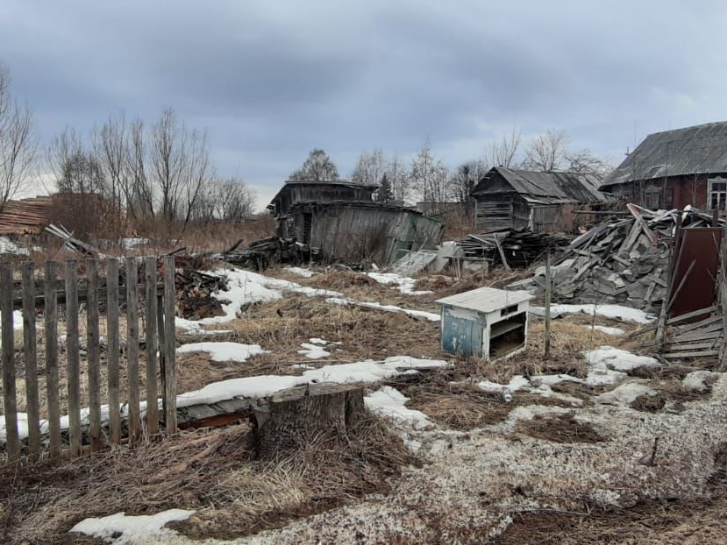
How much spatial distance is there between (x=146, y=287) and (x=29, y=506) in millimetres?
1527

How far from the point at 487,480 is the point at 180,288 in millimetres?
9185

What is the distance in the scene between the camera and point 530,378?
595 centimetres

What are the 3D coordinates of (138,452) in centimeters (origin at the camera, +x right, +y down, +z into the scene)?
(-154, 123, 370)

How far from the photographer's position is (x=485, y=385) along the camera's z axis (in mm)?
5644

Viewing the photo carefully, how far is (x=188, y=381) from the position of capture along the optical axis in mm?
5764

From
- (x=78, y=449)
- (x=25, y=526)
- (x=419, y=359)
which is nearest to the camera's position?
(x=25, y=526)

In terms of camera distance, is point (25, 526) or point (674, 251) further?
point (674, 251)

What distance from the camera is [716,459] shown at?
403cm

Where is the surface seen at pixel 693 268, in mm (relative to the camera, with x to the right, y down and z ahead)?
(5419, -65, 9083)

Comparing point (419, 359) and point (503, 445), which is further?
point (419, 359)

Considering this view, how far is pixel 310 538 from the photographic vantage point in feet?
9.26

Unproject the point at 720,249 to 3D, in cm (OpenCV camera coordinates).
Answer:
(587, -38, 910)

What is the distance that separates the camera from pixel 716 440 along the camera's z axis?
4340mm

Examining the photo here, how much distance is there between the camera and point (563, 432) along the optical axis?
174 inches

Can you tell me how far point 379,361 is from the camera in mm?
6767

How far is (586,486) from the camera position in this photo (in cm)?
348

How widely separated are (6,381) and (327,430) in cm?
207

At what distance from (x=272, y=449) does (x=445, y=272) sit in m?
15.2

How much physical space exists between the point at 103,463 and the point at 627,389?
4847 mm

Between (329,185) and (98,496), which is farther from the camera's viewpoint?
(329,185)

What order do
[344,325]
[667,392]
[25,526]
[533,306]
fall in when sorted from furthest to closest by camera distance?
[533,306] > [344,325] > [667,392] > [25,526]

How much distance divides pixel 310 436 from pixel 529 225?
1056 inches
